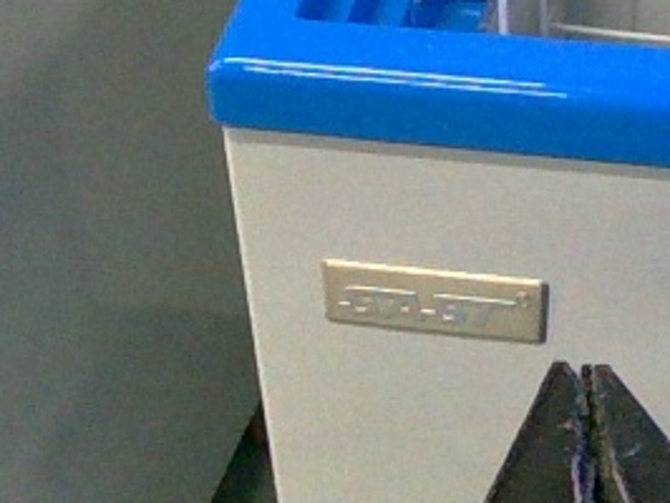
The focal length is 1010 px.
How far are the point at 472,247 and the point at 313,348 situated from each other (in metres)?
0.071

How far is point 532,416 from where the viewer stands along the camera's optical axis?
0.291 feet

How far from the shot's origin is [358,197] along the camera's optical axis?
0.295m

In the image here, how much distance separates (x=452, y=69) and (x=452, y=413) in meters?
0.124

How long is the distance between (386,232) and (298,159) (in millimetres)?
34

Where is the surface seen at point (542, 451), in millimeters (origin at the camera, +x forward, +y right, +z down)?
(83, 17, 17)

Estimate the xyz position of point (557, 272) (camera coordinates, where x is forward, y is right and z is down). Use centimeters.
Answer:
(29.1, 6.5, 0.6)

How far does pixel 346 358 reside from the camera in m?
0.334

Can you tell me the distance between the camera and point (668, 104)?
24.7 centimetres

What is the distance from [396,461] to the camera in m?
0.356

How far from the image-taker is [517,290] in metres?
0.298

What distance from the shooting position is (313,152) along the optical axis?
29.1 centimetres

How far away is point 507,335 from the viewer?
309 millimetres

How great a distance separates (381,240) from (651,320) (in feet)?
0.274

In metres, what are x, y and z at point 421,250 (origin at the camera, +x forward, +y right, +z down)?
(0.300, 0.026, 0.000)

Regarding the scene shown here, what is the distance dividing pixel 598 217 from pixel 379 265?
0.069 metres

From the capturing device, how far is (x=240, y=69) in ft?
0.922
